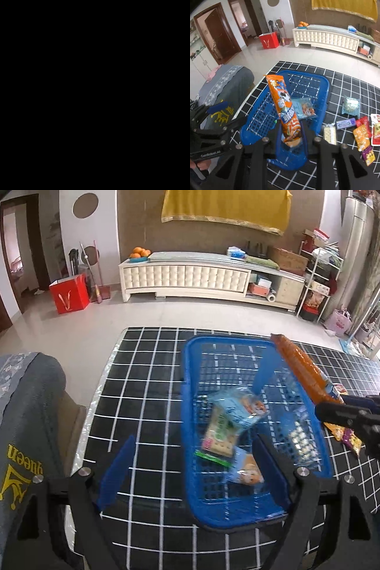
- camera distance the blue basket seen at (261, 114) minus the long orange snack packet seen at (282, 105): 148 mm.
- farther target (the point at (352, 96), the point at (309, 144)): The point at (352, 96).
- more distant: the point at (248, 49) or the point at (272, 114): The point at (248, 49).
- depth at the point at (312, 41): 1335 mm.
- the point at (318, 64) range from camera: 1133 mm.
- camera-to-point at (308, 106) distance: 287 mm.
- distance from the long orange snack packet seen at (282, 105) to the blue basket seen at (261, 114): 169 mm.
